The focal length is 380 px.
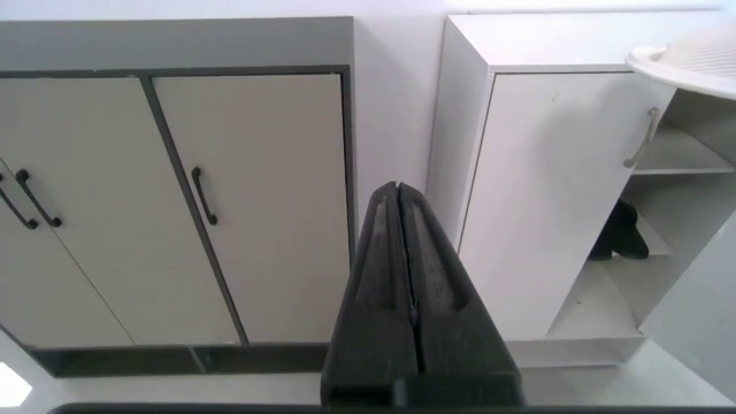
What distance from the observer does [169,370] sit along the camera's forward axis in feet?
2.941

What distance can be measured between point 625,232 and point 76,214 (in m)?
0.987

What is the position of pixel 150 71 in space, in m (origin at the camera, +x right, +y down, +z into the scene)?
(-0.249, -0.163, 0.447)

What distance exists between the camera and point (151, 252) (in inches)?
25.00

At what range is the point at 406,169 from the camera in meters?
0.846

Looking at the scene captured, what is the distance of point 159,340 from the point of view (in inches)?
31.65

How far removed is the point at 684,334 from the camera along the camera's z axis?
2.448 feet

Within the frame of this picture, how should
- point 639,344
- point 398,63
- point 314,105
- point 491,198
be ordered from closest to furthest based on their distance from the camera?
point 314,105 → point 491,198 → point 398,63 → point 639,344

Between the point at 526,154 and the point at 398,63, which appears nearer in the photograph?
the point at 526,154

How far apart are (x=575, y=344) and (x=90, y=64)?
3.559ft

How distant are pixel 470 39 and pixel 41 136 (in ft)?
1.929

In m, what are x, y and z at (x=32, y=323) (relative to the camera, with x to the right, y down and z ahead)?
(-0.666, 0.227, 0.776)

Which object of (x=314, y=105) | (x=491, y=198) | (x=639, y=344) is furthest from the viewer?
(x=639, y=344)

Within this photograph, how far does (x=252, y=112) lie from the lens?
47.4 centimetres

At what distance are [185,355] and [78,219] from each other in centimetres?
42.1

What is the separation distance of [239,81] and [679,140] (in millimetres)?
756

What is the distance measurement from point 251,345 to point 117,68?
584 millimetres

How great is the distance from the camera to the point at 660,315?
0.774 metres

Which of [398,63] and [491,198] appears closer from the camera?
[491,198]

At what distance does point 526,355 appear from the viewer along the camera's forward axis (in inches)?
36.11

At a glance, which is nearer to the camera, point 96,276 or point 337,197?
point 337,197

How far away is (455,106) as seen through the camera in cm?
59.5

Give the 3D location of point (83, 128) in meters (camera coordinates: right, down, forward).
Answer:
(-0.361, -0.108, 0.495)
